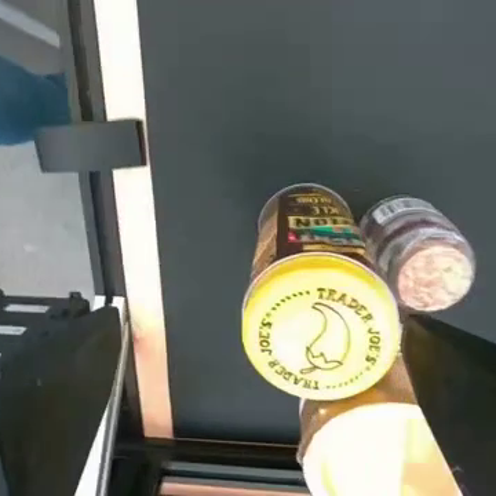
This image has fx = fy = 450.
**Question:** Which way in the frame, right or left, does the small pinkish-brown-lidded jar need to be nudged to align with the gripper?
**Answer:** left

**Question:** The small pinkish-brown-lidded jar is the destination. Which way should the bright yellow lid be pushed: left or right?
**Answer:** right

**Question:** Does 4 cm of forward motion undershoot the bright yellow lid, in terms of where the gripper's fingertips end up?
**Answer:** No

